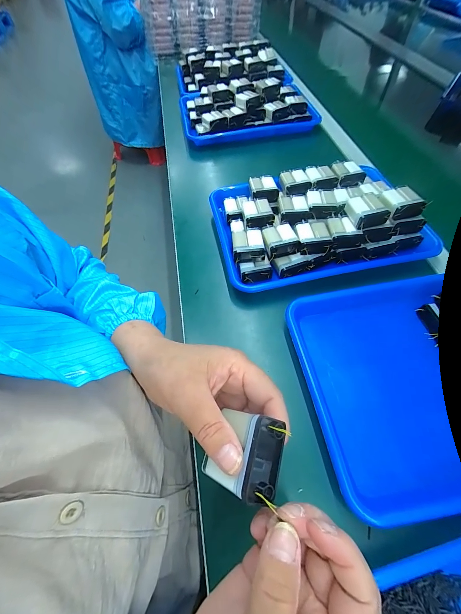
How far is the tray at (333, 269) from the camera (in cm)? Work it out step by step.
Opposite edges: (226, 274), (435, 233)
Real span ≈ 35.5 cm
Span in pixels = √((435 − 226)² + (274 − 233)²) = 213 px
Focal length ≈ 260 px
Depth = focal length × real span / span in pixels = 260 × 35.5 / 213 = 43.3 cm
